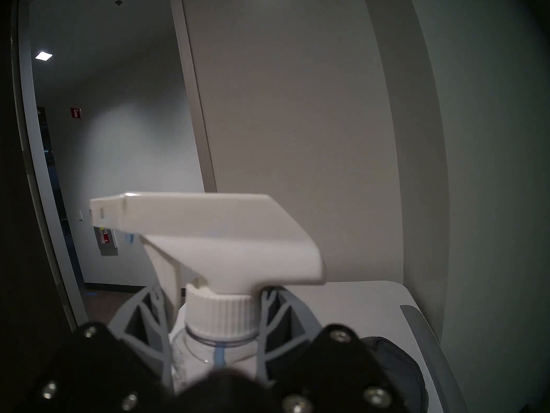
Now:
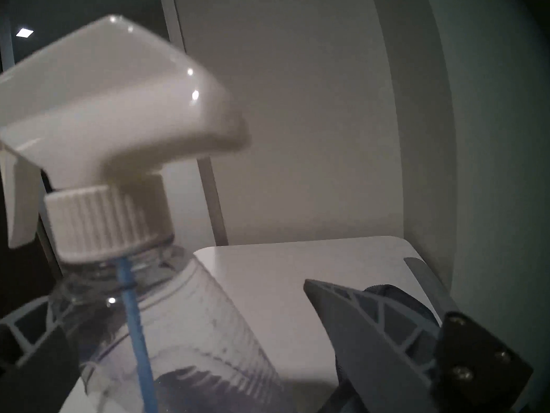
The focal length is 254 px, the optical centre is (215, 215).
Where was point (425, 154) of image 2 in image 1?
[422, 207]
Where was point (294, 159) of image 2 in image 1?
[299, 202]
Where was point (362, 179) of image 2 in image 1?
[364, 224]
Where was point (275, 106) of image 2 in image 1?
[281, 153]
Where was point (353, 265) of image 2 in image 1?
[352, 311]
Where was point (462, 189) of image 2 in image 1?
[453, 248]
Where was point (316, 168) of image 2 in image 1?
[320, 212]
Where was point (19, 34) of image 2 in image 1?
[38, 56]
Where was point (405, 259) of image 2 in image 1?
[401, 307]
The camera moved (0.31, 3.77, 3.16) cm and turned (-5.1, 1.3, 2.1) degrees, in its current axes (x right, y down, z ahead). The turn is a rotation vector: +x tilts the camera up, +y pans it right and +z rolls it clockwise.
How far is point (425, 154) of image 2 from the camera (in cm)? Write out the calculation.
In image 1: (422, 207)
Lens distortion: too large to triangulate
Estimated depth ≈ 36.3 cm
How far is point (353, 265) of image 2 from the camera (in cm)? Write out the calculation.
In image 1: (352, 311)
Lens distortion: too large to triangulate
Estimated depth ≈ 42.9 cm
